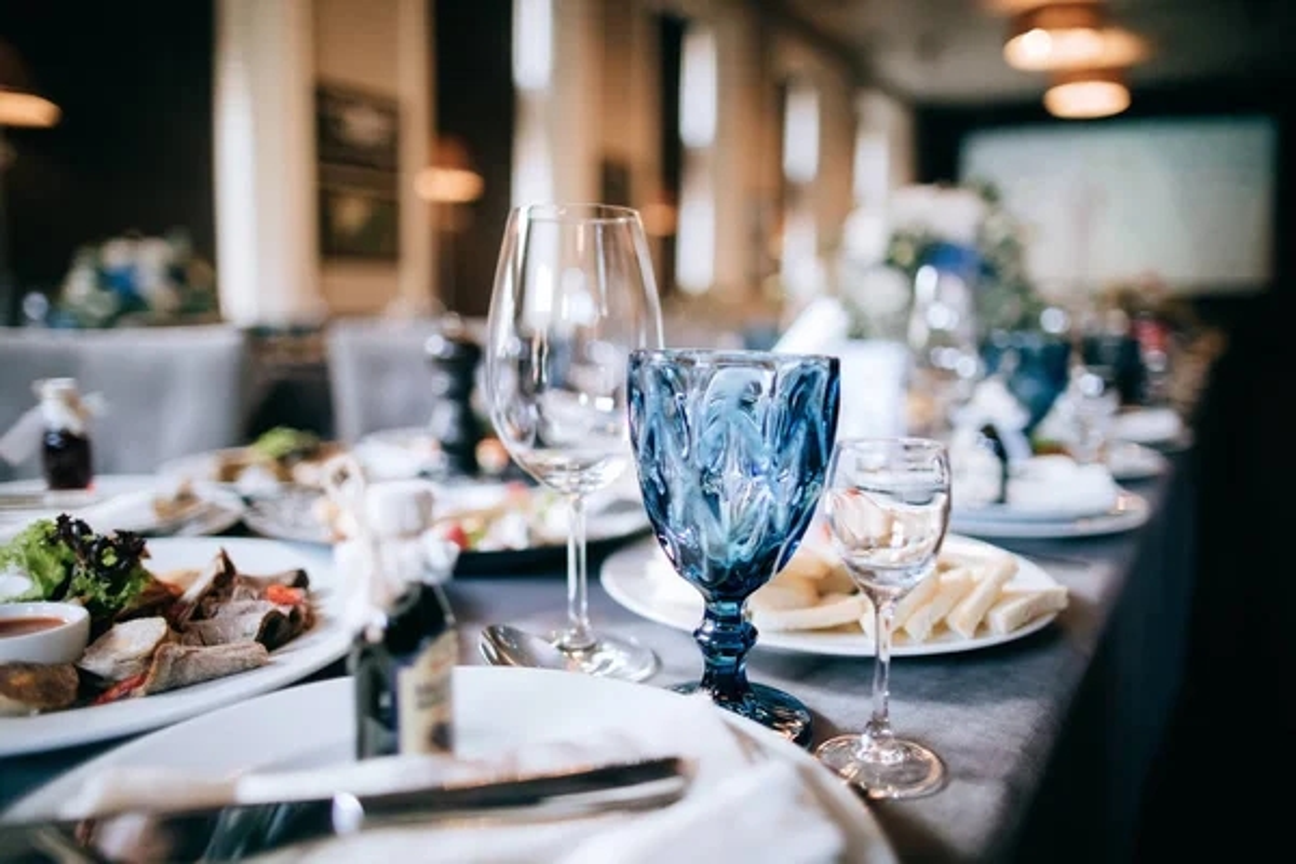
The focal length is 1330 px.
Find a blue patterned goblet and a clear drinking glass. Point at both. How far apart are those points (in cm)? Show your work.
Blue patterned goblet: pixel (733, 493), depth ≈ 59.1 cm
Clear drinking glass: pixel (573, 379), depth ≈ 72.6 cm
Gap across the image ≈ 9.7 cm
Depth gap = 72.6 − 59.1 = 13.5 cm
Total distance = √(gap across the image² + depth gap²) = √(9.7² + 13.5²) = 16.6 cm
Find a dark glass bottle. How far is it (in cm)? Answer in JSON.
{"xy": [407, 677], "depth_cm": 48.7}
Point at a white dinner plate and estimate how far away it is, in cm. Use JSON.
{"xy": [670, 610], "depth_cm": 71.9}
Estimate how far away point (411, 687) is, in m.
0.488
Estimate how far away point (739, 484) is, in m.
0.589
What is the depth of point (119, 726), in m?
0.547
